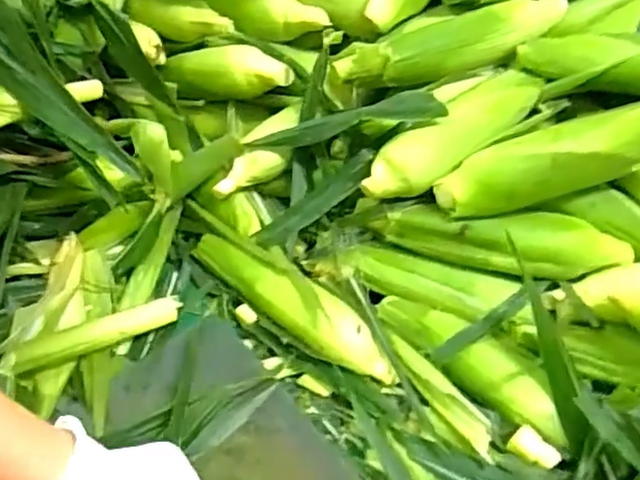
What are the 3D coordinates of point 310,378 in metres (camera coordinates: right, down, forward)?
(-0.010, 0.125, 0.590)

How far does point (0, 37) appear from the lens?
0.557 metres

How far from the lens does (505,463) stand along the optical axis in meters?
0.560

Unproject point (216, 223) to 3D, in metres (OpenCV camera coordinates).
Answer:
(-0.107, -0.017, 0.651)

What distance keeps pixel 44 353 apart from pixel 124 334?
68mm

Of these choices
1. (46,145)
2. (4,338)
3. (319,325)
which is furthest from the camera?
(46,145)

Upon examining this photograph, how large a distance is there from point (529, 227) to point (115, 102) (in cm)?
45.7

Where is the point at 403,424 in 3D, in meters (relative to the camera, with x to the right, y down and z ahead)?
(0.071, 0.160, 0.578)

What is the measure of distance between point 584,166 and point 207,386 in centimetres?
37.6

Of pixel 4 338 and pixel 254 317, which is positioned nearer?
pixel 4 338

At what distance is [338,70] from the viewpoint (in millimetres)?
614

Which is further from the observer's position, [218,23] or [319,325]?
[218,23]

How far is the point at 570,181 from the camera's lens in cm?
58.0

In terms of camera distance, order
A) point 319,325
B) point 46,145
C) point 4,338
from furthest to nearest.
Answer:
point 46,145
point 319,325
point 4,338

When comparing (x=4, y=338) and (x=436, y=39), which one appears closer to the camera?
(x=4, y=338)

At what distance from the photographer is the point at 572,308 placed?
0.588 metres

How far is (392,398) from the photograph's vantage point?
586 mm

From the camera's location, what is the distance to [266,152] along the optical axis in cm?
62.0

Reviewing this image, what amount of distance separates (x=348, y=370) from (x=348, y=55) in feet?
0.971

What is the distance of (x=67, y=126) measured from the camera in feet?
1.767

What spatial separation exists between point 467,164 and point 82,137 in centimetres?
34.0

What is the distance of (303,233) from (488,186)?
187mm

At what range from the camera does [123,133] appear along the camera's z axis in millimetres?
646
